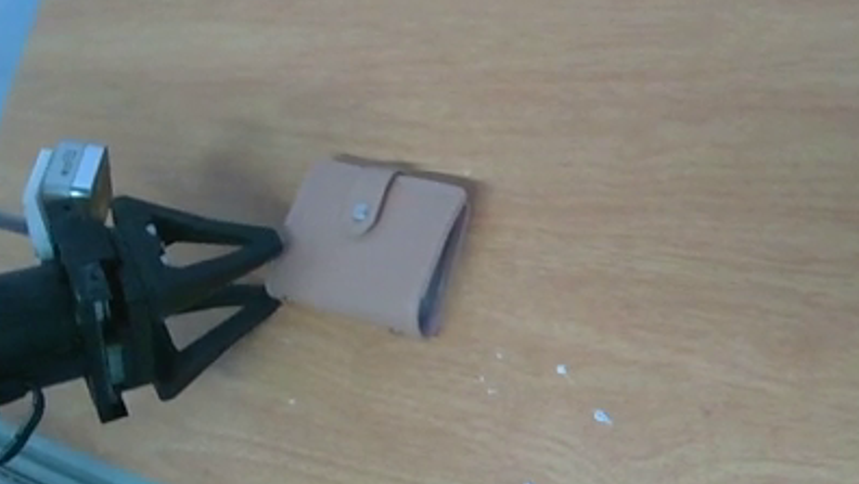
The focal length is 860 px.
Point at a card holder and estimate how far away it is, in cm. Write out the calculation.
Pixel: (376, 228)
Opposite edges: (349, 316), (391, 165)
Span in pixels = √((391 − 349)² + (316 − 165)²) = 157 px
Real span ≈ 8.0 cm
Depth = focal length × real span ÷ span in pixels = 860 × 8.0 ÷ 157 = 43.8 cm
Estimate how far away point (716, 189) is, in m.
0.37
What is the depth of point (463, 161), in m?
0.44
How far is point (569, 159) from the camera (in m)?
0.41
